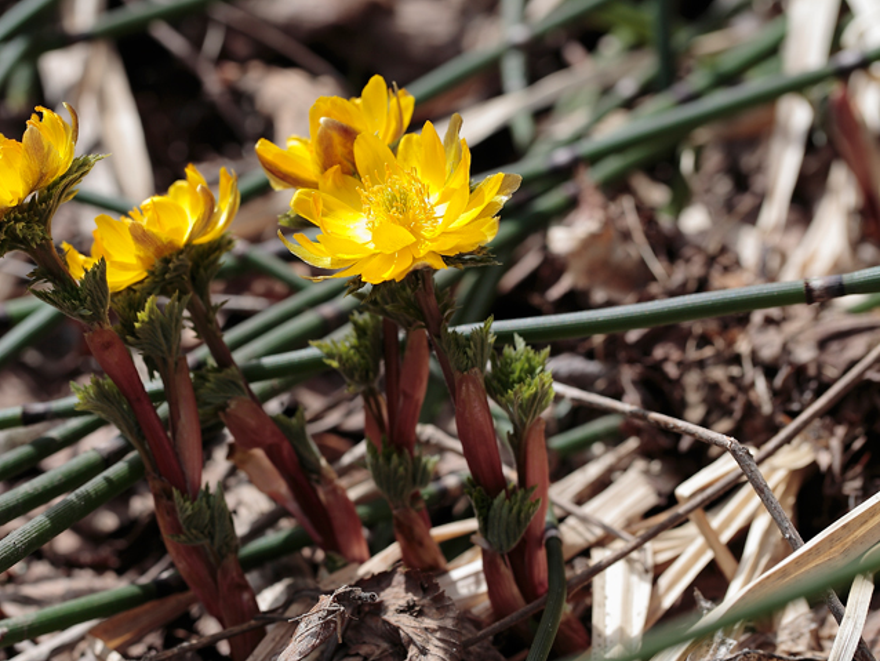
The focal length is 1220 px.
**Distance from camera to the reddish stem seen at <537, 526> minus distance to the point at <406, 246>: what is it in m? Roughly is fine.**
About 0.03 m

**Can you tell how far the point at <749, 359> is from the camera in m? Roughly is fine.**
About 0.27 m

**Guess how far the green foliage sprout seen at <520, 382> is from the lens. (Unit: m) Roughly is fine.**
About 0.20 m

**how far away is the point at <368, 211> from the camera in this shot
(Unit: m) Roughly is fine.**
About 0.20 m

